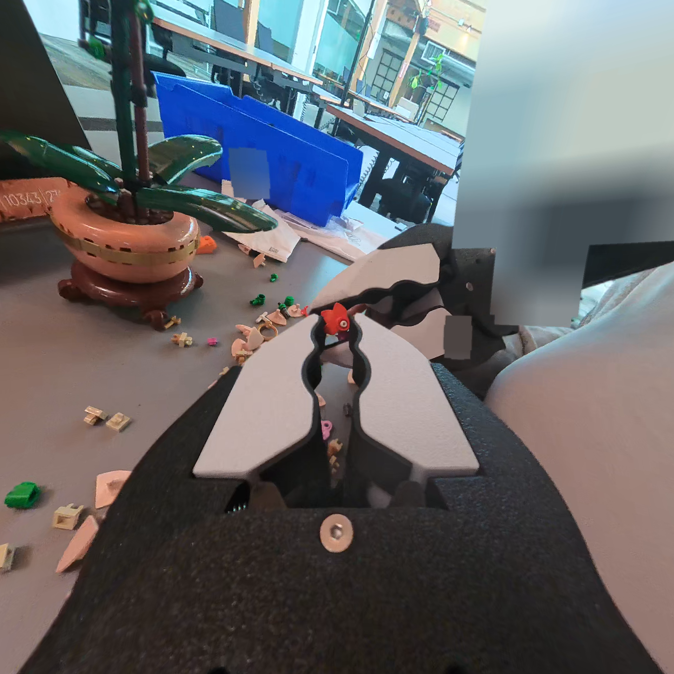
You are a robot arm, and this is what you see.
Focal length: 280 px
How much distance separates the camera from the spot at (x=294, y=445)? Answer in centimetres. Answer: 6.9 cm
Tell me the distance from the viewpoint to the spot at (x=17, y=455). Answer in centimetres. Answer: 13.7 cm
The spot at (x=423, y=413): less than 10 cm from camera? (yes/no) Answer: yes
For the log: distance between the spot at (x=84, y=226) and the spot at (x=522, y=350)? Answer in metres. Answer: 0.330 m
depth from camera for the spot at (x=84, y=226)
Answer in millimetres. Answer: 164 mm
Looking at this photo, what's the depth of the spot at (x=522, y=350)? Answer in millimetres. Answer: 248 mm
